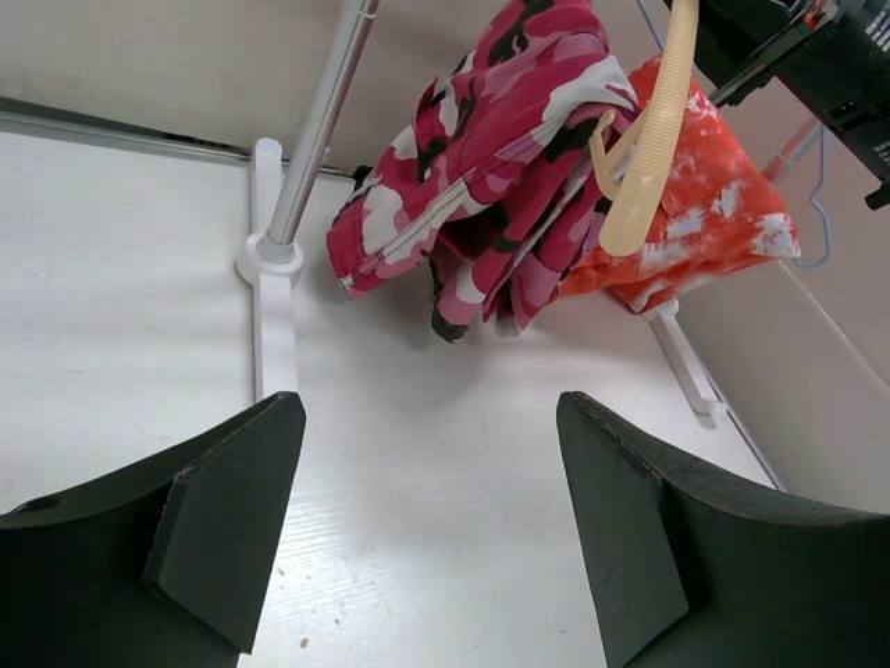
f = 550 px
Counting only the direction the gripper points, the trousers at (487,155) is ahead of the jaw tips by 248 mm.
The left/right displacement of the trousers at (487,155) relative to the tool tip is 33 mm to the right.
